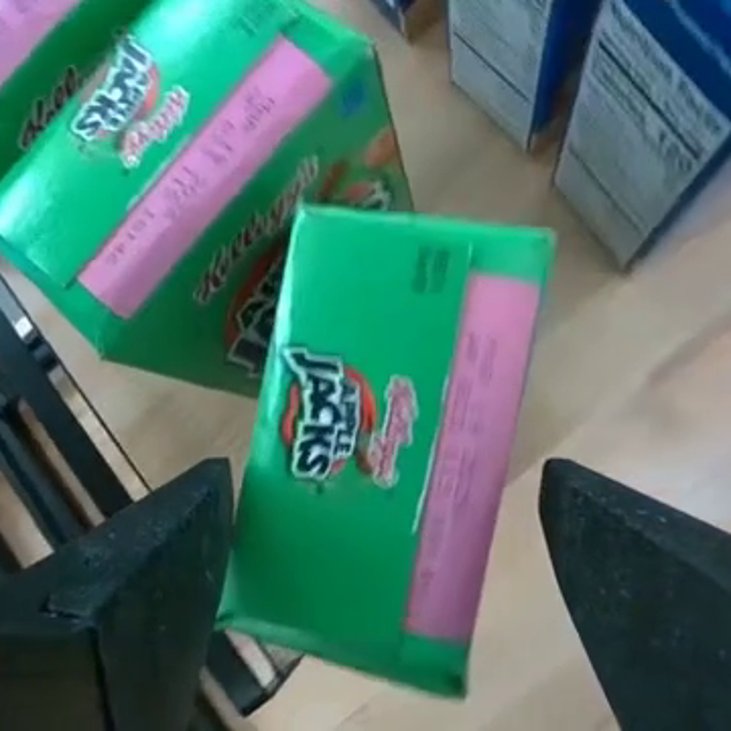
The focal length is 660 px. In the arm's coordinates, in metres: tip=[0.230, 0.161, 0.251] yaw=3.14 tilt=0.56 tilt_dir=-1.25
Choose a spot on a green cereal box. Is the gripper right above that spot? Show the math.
Green cereal box: at (396, 368)
Where the gripper would land: (389, 486)
Offset right in the image ~ 0.003 m
Offset up in the image ~ 0.018 m
Image right, in the arm's axes = (cos(yaw), sin(yaw)) = (cos(3.14), sin(3.14)) = (-1.000, 0.002)
Image up, in the arm's axes = (-sin(yaw), cos(yaw)) = (-0.002, -1.000)
Move = offset right * image right + offset up * image up = 0.003 * (-1.000, 0.002) + 0.018 * (-0.002, -1.000) = (-0.003, -0.018) m
Goal = tip + move = (0.230, 0.161) + (-0.003, -0.018) = (0.227, 0.143) m
Distance to move = sqrt((-0.003)**2 + (-0.018)**2) = 0.018 m
Lined up (within 0.02 m)? 0.018 < 0.02, so yes
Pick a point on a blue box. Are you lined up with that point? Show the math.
Blue box: at (695, 61)
Where the gripper would land: (389, 486)
Offset right in the image ~ 0.055 m
Offset up in the image ~ 0.072 m
Image right, in the arm's axes = (cos(yaw), sin(yaw)) = (cos(3.14), sin(3.14)) = (-1.000, 0.002)
Image up, in the arm's axes = (-sin(yaw), cos(yaw)) = (-0.002, -1.000)
Move = offset right * image right + offset up * image up = 0.055 * (-1.000, 0.002) + 0.072 * (-0.002, -1.000) = (-0.055, -0.072) m
Goal = tip + move = (0.230, 0.161) + (-0.055, -0.072) = (0.175, 0.089) m
Distance to move = sqrt((-0.055)**2 + (-0.072)**2) = 0.091 m
Lined up (within 0.02 m)? 0.091 >= 0.02, so no
